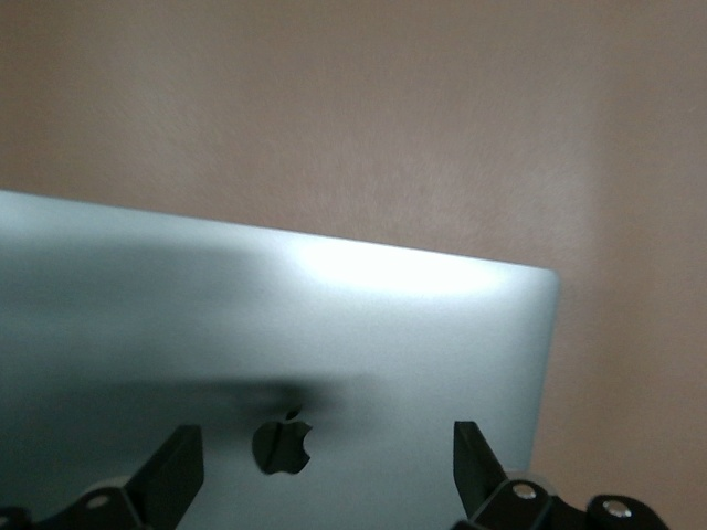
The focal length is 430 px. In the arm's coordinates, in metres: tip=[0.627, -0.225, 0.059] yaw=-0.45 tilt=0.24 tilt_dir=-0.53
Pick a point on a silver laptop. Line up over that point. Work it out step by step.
Silver laptop: pixel (148, 322)
Where the gripper would land: (310, 378)
Gap right in the image ≈ -0.075 m
Gap up in the image ≈ 0.035 m
Image right, in the arm's axes = (cos(yaw), sin(yaw)) = (cos(-0.45), sin(-0.45)) = (0.900, -0.435)
Image up, in the arm's axes = (-sin(yaw), cos(yaw)) = (0.435, 0.900)
Move = gap right × image right + gap up × image up = -0.075 × (0.900, -0.435) + 0.035 × (0.435, 0.900) = (-0.052, 0.064) m
Goal = tip + move = (0.627, -0.225) + (-0.052, 0.064) = (0.575, -0.161) m
Distance to move = √((-0.052)² + 0.064²) = 0.082 m
Already lined up (within 0.02 m)? 0.082 ≥ 0.02, so no
